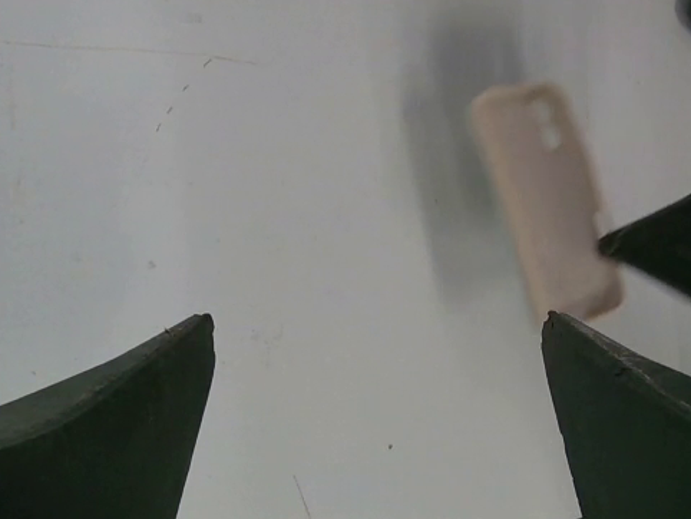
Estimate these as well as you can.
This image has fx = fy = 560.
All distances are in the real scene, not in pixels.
The segment joining pixel (650, 37) and pixel (594, 240) has a length of 24cm.
The segment joining pixel (121, 283) and pixel (15, 19) has a length of 13cm.
The segment joining pixel (579, 423) and pixel (271, 422) has a length of 22cm.
Pixel (271, 422) is at a depth of 31cm.
Pixel (594, 240) sits 34cm from the camera.
From the viewpoint, pixel (320, 49) is farther than pixel (15, 19) by approximately 6cm.
Pixel (650, 37) lies at roughly 46cm from the camera.
